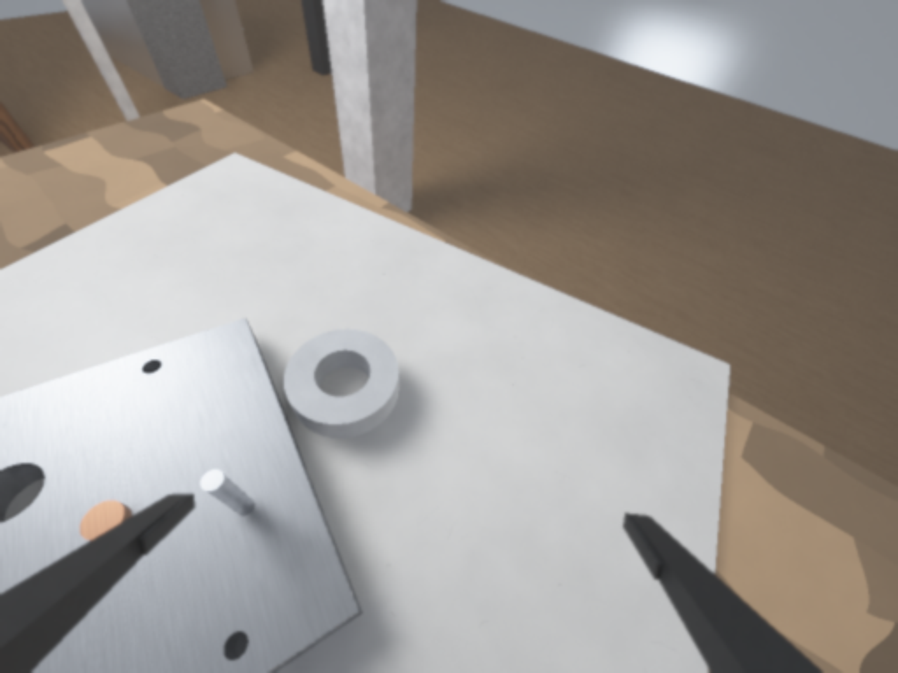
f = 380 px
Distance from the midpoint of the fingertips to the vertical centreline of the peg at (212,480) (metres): 0.076 meters
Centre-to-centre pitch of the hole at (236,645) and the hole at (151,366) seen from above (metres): 0.147 meters
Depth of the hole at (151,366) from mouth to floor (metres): 0.008 meters
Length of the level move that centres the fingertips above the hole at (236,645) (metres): 0.068 meters
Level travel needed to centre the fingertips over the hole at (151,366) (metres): 0.172 meters
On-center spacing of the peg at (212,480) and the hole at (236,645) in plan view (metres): 0.051 meters
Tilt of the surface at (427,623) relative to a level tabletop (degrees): 0°
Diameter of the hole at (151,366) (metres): 0.010 meters
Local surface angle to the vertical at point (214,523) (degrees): 90°
